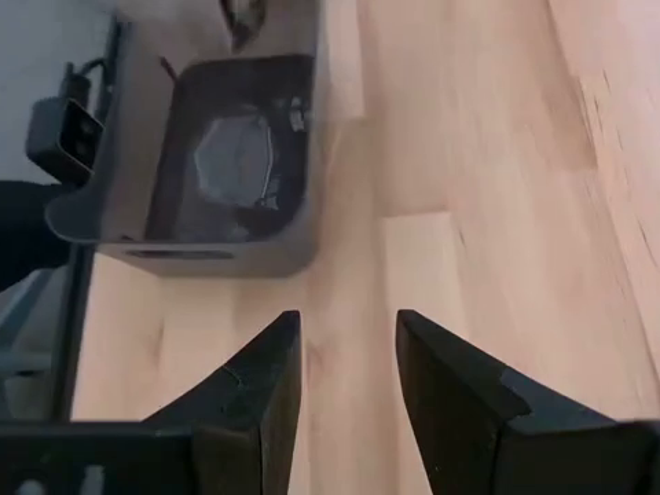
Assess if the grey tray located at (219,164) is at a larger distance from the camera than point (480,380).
yes

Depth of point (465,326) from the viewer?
0.256 m

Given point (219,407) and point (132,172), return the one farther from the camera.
point (132,172)

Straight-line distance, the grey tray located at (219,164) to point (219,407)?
0.277 m

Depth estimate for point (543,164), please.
0.285 m

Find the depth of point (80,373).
0.272 m

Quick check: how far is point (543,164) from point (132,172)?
0.275 m

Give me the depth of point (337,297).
0.270 m

